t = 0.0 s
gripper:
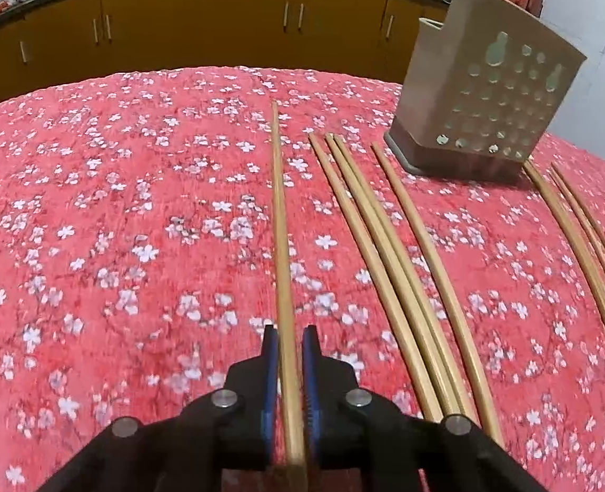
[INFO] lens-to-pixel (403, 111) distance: 22.0 cm.
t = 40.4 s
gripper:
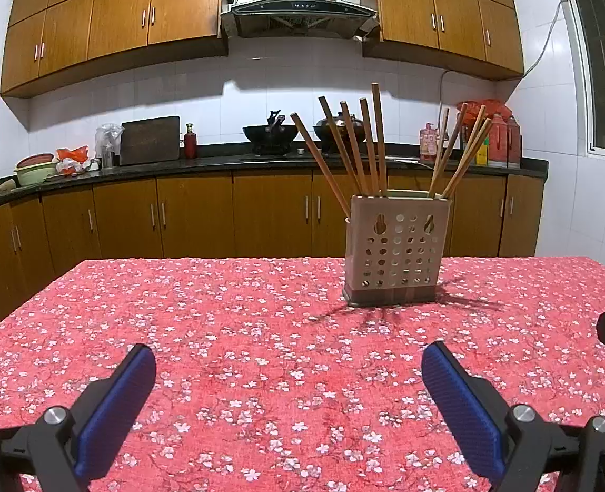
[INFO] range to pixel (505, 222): 169.1 cm.
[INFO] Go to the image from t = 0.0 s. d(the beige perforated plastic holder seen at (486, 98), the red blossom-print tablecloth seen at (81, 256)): 26.2 cm.
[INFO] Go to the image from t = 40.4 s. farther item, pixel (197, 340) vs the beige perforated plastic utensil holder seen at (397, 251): The beige perforated plastic utensil holder seen at (397, 251).
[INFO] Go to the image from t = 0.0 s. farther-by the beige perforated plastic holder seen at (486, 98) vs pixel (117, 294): 4.8 cm.
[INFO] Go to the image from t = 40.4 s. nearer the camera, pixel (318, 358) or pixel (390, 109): Pixel (318, 358).
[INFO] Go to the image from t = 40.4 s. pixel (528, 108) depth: 168.4 cm.
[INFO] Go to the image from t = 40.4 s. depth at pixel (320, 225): 158.3 cm.
